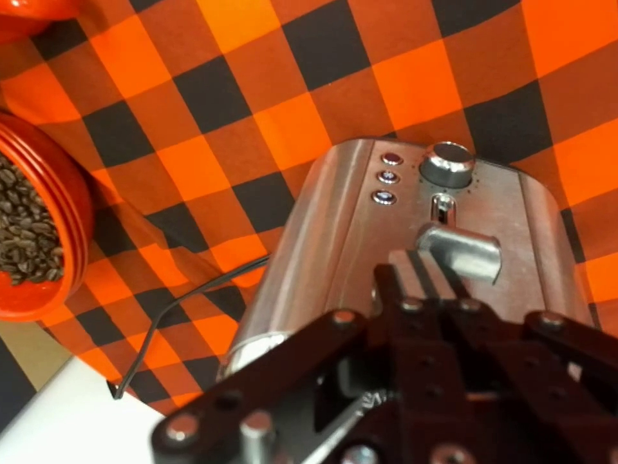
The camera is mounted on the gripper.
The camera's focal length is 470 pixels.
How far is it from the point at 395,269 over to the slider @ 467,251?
~37 mm
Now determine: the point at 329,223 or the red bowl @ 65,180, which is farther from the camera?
The red bowl @ 65,180
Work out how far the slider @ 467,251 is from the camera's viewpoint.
~179 mm
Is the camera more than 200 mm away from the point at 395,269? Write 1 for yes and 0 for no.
0
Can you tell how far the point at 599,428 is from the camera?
~76 mm
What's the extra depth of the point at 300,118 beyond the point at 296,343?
~185 mm
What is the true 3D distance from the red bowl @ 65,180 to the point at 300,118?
~159 mm
